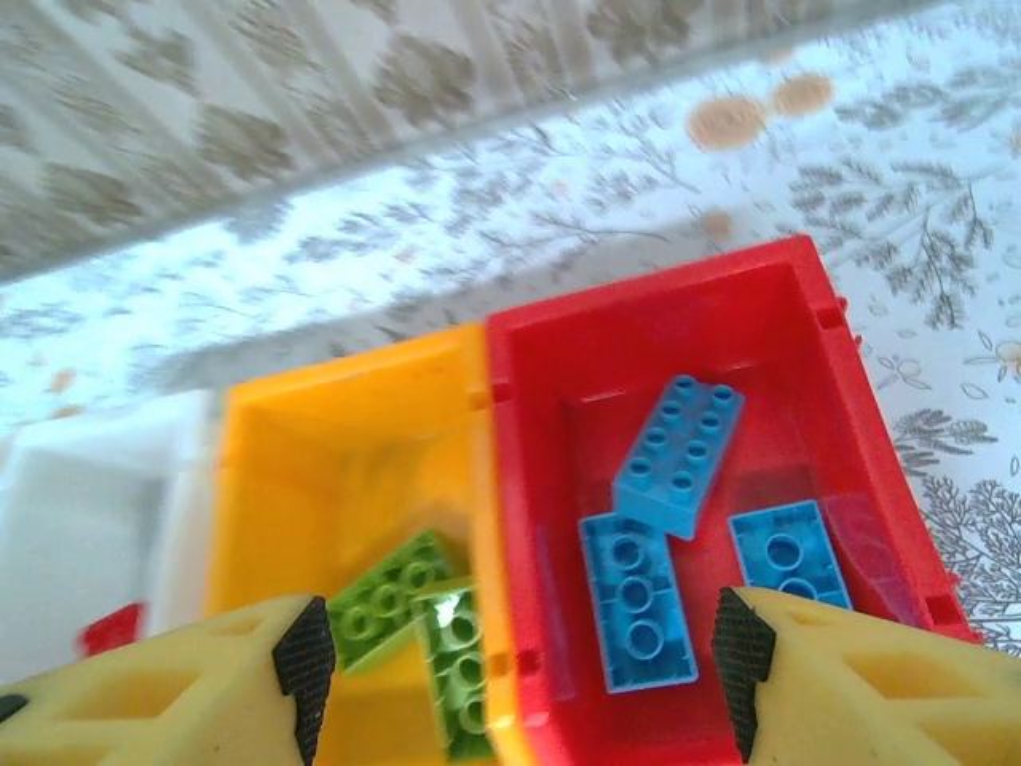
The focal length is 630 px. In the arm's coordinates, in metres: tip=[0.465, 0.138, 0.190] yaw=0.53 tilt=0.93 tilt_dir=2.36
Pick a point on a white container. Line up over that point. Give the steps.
White container: pixel (80, 511)
Going straight down, the gripper lands at: (657, 654)
Gap right in the picture ≈ -0.285 m
Gap up in the picture ≈ 0.073 m
Picture right, in the arm's axes = (cos(yaw), sin(yaw)) = (cos(0.53), sin(0.53)) = (0.863, 0.506)
Picture up, in the arm's axes = (-sin(yaw), cos(yaw)) = (-0.506, 0.863)
Move = gap right × picture right + gap up × picture up = -0.285 × (0.863, 0.506) + 0.073 × (-0.506, 0.863) = (-0.283, -0.081) m
Target = tip + move = (0.465, 0.138) + (-0.283, -0.081) = (0.182, 0.057) m
Length of the move = √((-0.283)² + (-0.081)²) = 0.294 m
Lined up already (within 0.02 m)? 0.294 ≥ 0.02, so no
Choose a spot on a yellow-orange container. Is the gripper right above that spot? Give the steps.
Yellow-orange container: pixel (343, 439)
Going straight down, the gripper lands at: (657, 654)
Gap right in the picture ≈ -0.139 m
Gap up in the picture ≈ 0.099 m
Picture right, in the arm's axes = (cos(yaw), sin(yaw)) = (cos(0.53), sin(0.53)) = (0.863, 0.506)
Picture up, in the arm's axes = (-sin(yaw), cos(yaw)) = (-0.506, 0.863)
Move = gap right × picture right + gap up × picture up = -0.139 × (0.863, 0.506) + 0.099 × (-0.506, 0.863) = (-0.170, 0.015) m
Target = tip + move = (0.465, 0.138) + (-0.170, 0.015) = (0.295, 0.153) m
Length of the move = √((-0.170)² + 0.015²) = 0.171 m
Lined up (within 0.02 m)? 0.171 ≥ 0.02, so no
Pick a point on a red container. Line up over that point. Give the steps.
Red container: pixel (798, 280)
Going straight down, the gripper lands at: (657, 654)
Gap right in the picture ≈ 0.065 m
Gap up in the picture ≈ 0.111 m
Picture right, in the arm's axes = (cos(yaw), sin(yaw)) = (cos(0.53), sin(0.53)) = (0.863, 0.506)
Picture up, in the arm's axes = (-sin(yaw), cos(yaw)) = (-0.506, 0.863)
Move = gap right × picture right + gap up × picture up = 0.065 × (0.863, 0.506) + 0.111 × (-0.506, 0.863) = (0.000, 0.129) m
Target = tip + move = (0.465, 0.138) + (0.000, 0.129) = (0.465, 0.267) m
Length of the move = √(0.000² + 0.129²) = 0.129 m
Lined up already (within 0.02 m)? 0.129 ≥ 0.02, so no
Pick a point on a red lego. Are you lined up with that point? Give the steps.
Red lego: pixel (109, 627)
Going straight down, the gripper lands at: (657, 654)
Gap right in the picture ≈ -0.245 m
Gap up in the picture ≈ 0.016 m
Picture right, in the arm's axes = (cos(yaw), sin(yaw)) = (cos(0.53), sin(0.53)) = (0.863, 0.506)
Picture up, in the arm's axes = (-sin(yaw), cos(yaw)) = (-0.506, 0.863)
Move = gap right × picture right + gap up × picture up = -0.245 × (0.863, 0.506) + 0.016 × (-0.506, 0.863) = (-0.220, -0.110) m
Target = tip + move = (0.465, 0.138) + (-0.220, -0.110) = (0.245, 0.028) m
Length of the move = √((-0.220)² + (-0.110)²) = 0.246 m
Lined up (within 0.02 m)? 0.246 ≥ 0.02, so no
